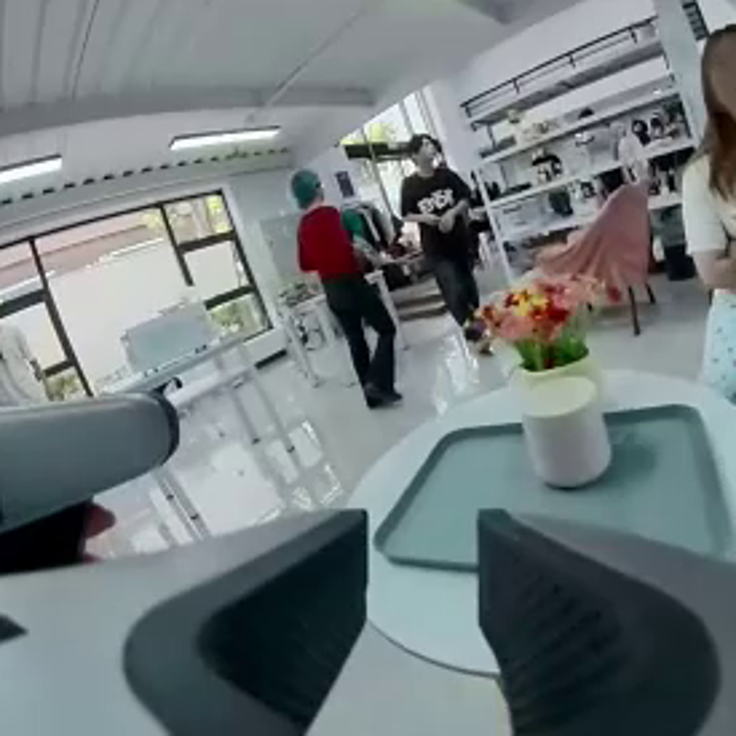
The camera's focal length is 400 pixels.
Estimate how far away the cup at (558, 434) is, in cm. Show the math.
True span ≈ 7.9 cm
Edges: (524, 442), (602, 424)
Apparent span = √((602 − 524)² + (442 − 424)²) = 80 px
Distance = focal length × true span / apparent span = 400 × 7.9 / 80 = 39.5 cm
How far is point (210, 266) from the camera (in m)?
4.911
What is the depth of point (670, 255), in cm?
279.0
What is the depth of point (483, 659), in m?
0.240
